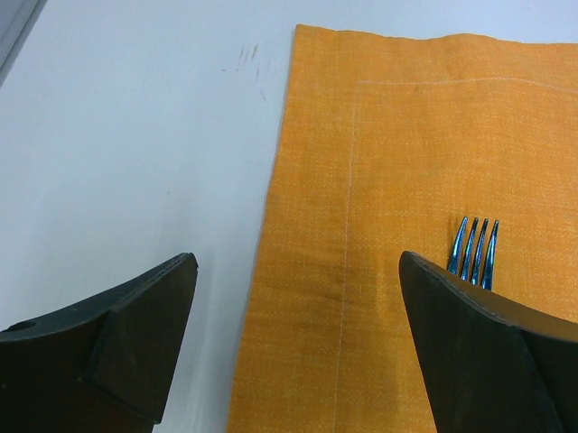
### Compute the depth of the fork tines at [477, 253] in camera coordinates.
That's 17.8 centimetres.

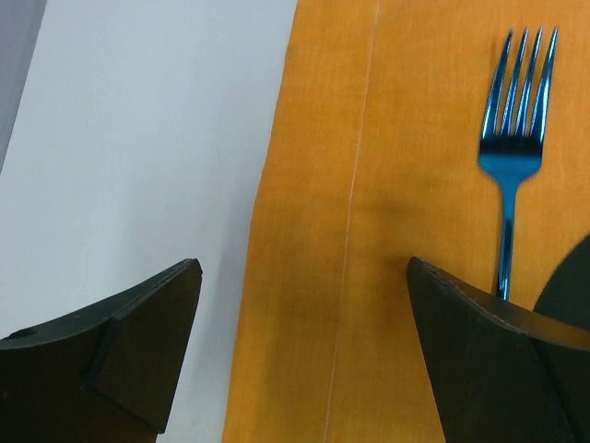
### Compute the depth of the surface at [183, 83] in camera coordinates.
That's 20.6 centimetres.

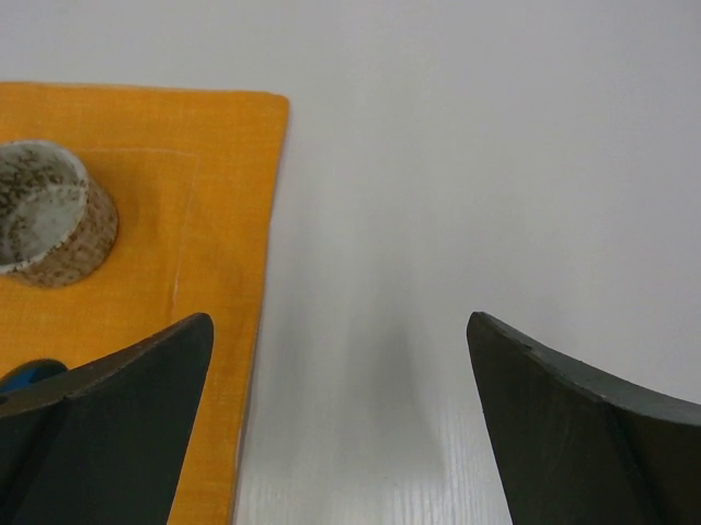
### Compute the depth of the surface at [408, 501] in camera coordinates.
That's 19.9 centimetres.

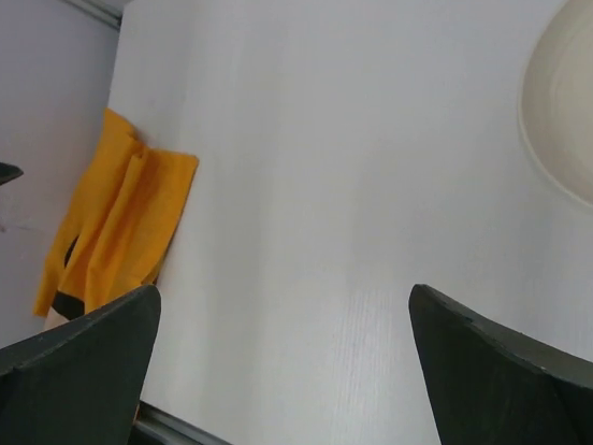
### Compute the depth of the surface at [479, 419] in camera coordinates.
That's 9.4 centimetres.

